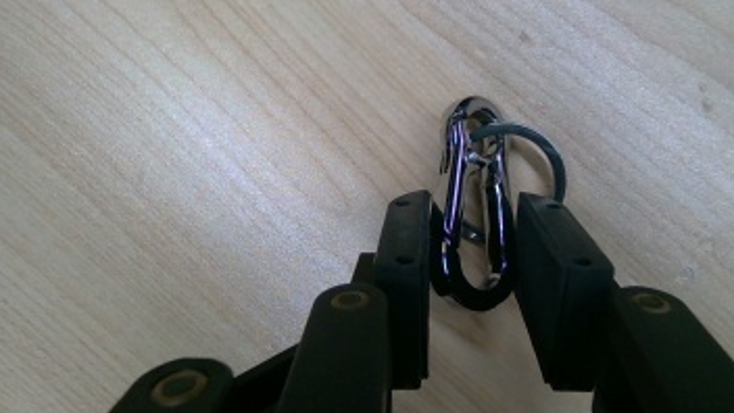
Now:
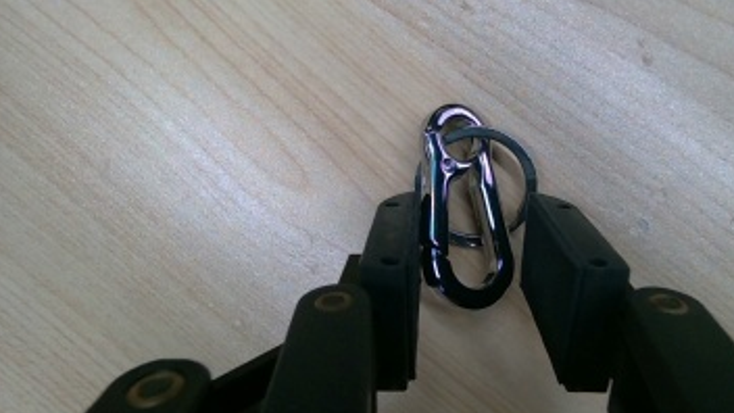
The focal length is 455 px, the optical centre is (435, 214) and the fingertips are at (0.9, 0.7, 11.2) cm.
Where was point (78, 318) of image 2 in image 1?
[104, 332]
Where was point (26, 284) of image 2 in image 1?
[52, 296]
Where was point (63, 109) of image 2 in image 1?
[97, 118]
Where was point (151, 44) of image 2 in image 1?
[192, 56]
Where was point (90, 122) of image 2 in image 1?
[123, 132]
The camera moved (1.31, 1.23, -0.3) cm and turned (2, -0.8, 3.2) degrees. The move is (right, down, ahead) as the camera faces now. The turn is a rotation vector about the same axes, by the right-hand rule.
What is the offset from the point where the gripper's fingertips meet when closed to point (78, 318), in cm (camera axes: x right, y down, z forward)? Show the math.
Match in image 1: (104, 332)
Lens distortion: small
With the camera's turn undone = (104, 332) rotated by (-2, 0.8, -3.2) degrees = (118, 366)
Shift in y = 366 - 318 = 48 px
Pixels from centre = 366 - 214 = 152 px
Depth = (focal length * move down - pixels from centre * move ahead) / shift = (455 * 1.23 - 152 * (-0.3)) / 48 = (559.65 - (-45.6)) / 48 = 605.25 / 48 = 12.6 cm
Right of the camera = (x - centre x) * depth / focal length = (78 - 435) * 12.6 / 455 = -9.9 cm
Down from the camera = (y - centre y) * depth / focal length = (318 - 214) * 12.6 / 455 = 2.9 cm
Offset = (right, down, depth) - fingertips = (-9.9, 2.9, 12.6) - (0.9, 0.7, 11.2) = (-10.8, 2.2, 1.4) cm
Between the fingers? no
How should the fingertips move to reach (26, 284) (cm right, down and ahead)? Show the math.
Match in image 1: (52, 296)
Lens distortion: small
With the camera's turn undone = (52, 296) rotated by (-2, 0.8, -3.2) degrees = (65, 333)
Shift in y = 333 - 284 = 49 px
Pixels from centre = 333 - 214 = 119 px
Depth = (focal length * move down - pixels from centre * move ahead) / shift = (455 * 1.23 - 119 * (-0.3)) / 49 = (559.65 - (-35.7)) / 49 = 595.35 / 49 = 12.2 cm
Right of the camera = (x - centre x) * depth / focal length = (26 - 435) * 12.2 / 455 = -11.0 cm
Down from the camera = (y - centre y) * depth / focal length = (284 - 214) * 12.2 / 455 = 1.9 cm
Offset = (right, down, depth) - fingertips = (-11.0, 1.9, 12.2) - (0.9, 0.7, 11.2) = (-11.9, 1.2, 1.0) cm
Between the fingers? no
